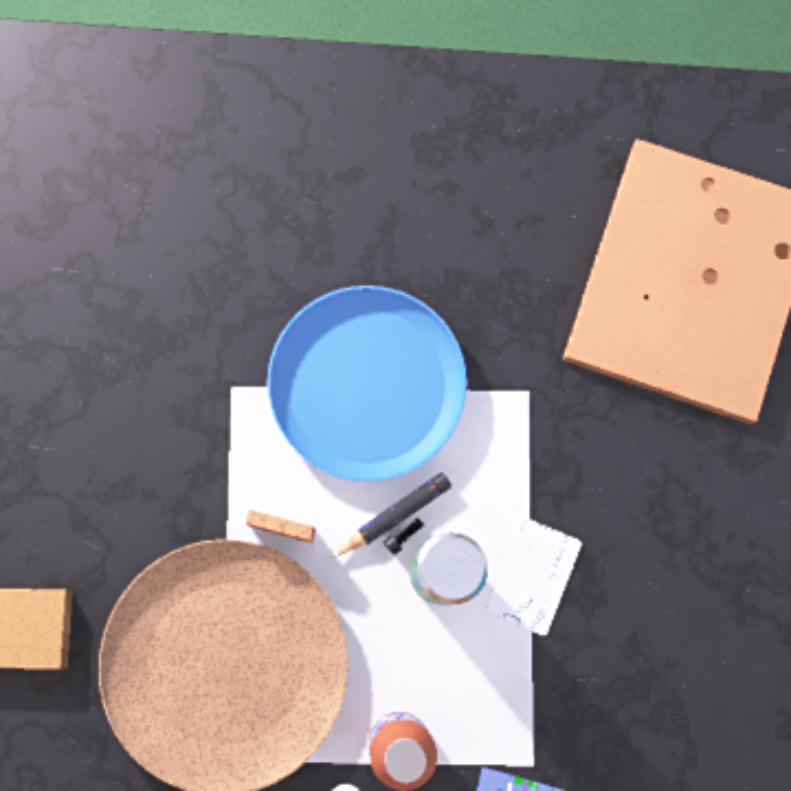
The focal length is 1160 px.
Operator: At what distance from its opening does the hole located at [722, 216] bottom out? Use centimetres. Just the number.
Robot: 0.8
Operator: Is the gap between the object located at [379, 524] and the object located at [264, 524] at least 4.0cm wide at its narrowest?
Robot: nope
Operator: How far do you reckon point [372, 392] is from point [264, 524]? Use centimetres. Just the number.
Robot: 15.2
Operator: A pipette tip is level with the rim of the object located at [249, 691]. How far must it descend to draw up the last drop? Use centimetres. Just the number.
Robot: 1.7
